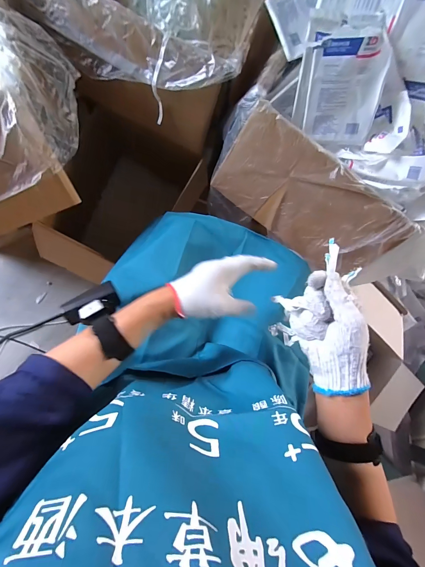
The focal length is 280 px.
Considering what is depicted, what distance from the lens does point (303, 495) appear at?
0.708 ft

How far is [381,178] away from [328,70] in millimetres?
216

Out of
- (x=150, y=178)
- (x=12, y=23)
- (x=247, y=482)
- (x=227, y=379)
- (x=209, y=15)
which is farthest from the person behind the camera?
(x=150, y=178)

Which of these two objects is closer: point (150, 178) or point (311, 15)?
point (311, 15)

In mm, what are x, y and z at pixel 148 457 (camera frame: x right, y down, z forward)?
(-51, 137, 217)

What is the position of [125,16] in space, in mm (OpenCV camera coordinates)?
(-155, -476, 492)

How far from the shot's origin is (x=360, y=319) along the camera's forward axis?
319mm

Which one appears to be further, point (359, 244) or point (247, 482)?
point (359, 244)

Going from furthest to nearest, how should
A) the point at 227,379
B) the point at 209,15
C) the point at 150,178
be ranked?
1. the point at 150,178
2. the point at 209,15
3. the point at 227,379

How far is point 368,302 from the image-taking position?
2.815ft

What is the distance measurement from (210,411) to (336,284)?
0.700ft

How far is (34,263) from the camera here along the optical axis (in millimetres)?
957

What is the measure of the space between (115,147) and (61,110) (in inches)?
13.99

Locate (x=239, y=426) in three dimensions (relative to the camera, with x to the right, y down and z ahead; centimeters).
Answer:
(2.7, 14.4, 27.7)

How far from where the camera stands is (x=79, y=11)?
0.502 m

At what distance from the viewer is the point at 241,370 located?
1.255ft

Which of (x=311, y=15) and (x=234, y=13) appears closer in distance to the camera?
(x=311, y=15)

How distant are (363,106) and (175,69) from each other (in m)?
0.361

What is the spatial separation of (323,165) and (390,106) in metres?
0.175

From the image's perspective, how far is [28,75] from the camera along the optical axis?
45.0 centimetres

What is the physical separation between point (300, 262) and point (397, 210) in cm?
20.3

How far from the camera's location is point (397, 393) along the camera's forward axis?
2.482 ft

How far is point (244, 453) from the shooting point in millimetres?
250
